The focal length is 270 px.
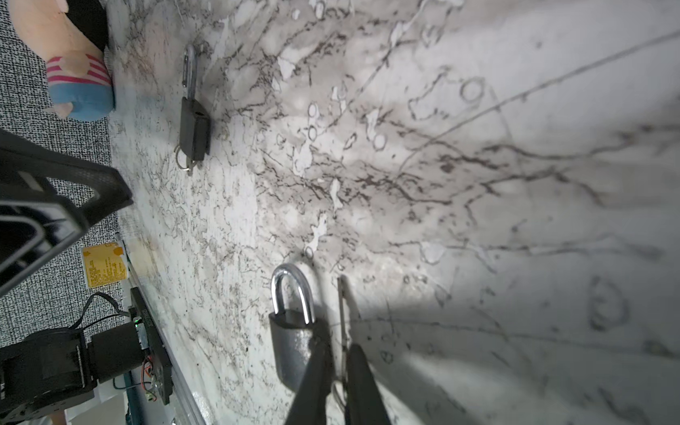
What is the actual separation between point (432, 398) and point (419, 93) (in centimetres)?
8.5

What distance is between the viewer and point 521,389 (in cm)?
6.6

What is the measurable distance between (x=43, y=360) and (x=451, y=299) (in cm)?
47.4

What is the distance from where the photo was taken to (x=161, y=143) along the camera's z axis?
0.857 feet

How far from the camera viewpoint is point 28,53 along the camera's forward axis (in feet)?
1.502

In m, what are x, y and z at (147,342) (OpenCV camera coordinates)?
(-0.277, 0.175, 0.393)

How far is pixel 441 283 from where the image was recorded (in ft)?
0.253

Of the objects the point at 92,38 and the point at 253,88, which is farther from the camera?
the point at 92,38

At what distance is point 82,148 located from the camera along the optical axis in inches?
21.08

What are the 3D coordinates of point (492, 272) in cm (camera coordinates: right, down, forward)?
(3.8, 1.4, 6.7)

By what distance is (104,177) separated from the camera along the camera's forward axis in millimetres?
119

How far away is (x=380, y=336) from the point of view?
3.76 inches

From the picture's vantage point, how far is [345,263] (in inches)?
4.05

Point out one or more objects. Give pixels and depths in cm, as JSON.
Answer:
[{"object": "key", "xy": [343, 308], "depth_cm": 10.7}, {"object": "small black padlock", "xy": [294, 351], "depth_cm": 11.2}]

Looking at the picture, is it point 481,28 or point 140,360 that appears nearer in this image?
point 481,28

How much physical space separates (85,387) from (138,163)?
274mm

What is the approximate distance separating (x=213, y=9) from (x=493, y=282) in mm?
187

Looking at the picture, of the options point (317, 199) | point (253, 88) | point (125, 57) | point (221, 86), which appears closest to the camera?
point (317, 199)
